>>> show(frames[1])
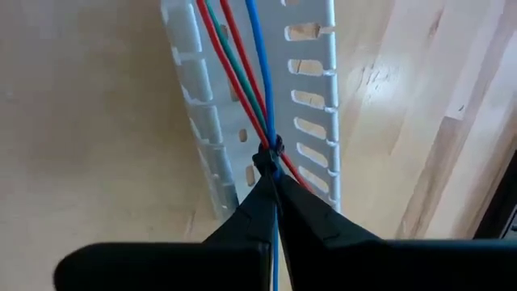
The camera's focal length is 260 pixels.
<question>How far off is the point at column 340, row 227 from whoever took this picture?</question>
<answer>roughly 64 millimetres</answer>
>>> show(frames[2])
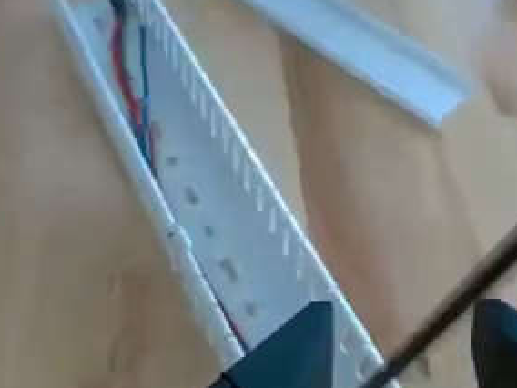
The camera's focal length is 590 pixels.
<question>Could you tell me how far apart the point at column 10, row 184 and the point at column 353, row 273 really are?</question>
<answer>roughly 177 millimetres</answer>
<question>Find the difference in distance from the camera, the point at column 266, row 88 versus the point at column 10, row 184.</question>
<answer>roughly 52 millimetres</answer>
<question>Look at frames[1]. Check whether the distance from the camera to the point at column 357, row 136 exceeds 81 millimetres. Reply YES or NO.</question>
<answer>YES</answer>
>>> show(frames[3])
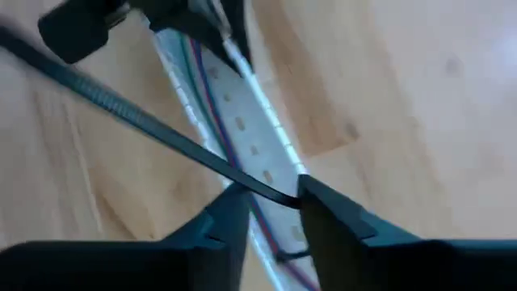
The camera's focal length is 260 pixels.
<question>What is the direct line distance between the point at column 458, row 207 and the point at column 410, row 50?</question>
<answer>roughly 129 millimetres</answer>
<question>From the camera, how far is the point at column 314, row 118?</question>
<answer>roughly 212 millimetres</answer>
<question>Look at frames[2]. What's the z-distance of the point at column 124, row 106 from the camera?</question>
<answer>roughly 354 millimetres</answer>
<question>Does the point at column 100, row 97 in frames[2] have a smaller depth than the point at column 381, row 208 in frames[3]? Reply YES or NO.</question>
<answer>NO</answer>
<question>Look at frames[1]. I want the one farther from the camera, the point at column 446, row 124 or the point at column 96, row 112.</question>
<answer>the point at column 446, row 124</answer>
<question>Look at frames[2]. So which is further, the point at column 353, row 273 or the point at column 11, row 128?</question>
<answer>the point at column 11, row 128</answer>
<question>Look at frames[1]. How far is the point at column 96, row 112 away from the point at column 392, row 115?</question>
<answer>roughly 176 millimetres</answer>
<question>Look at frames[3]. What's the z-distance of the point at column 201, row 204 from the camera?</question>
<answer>roughly 216 millimetres</answer>
